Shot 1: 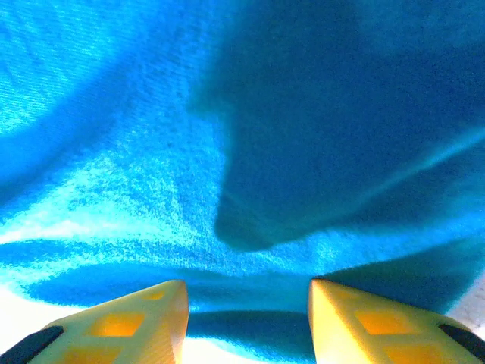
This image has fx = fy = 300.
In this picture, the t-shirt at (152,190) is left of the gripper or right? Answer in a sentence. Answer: I'm going with left.
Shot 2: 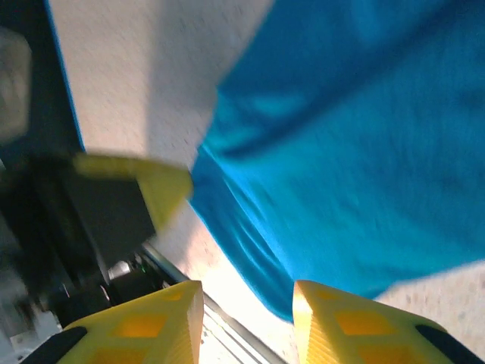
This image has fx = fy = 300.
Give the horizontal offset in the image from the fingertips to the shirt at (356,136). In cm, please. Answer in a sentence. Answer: My estimate is 6 cm to the right.
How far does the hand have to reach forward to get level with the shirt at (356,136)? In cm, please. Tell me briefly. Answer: Estimated 8 cm.
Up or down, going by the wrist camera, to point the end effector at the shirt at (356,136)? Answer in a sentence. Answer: The gripper should go up.
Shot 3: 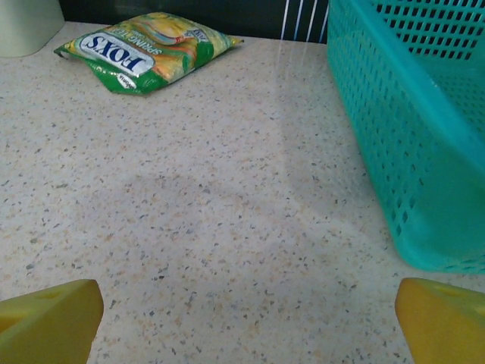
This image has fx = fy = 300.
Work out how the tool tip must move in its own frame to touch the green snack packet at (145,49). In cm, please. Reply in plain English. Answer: 11 cm to the left, 6 cm up and 27 cm forward to reach the green snack packet at (145,49).
